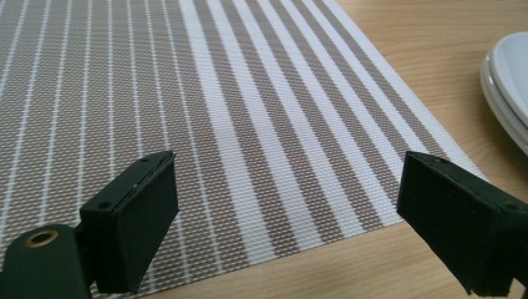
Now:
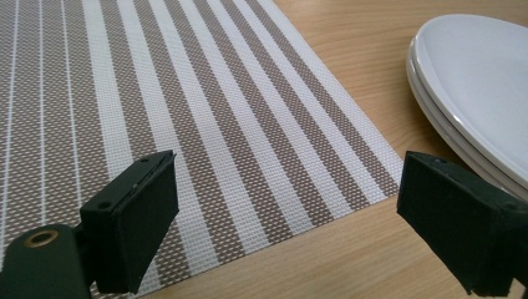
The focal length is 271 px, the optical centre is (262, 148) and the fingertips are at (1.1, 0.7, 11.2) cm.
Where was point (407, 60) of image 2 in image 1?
[482, 73]
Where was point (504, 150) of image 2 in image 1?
out of view
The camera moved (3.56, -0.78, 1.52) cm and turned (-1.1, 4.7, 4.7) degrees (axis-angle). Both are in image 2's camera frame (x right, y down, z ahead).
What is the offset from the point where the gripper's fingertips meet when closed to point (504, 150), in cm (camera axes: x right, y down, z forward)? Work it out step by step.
In image 1: out of view, so can't triangulate
Estimated depth: about 16.1 cm
Right of the camera: about 14.6 cm
Down from the camera: about 0.1 cm
From the fingertips = (right, down, depth) - fingertips = (14.6, 0.1, 16.1) - (1.1, 0.7, 11.2) = (13.5, -0.6, 4.9) cm
If I closed now, would that point be between the fingertips? no
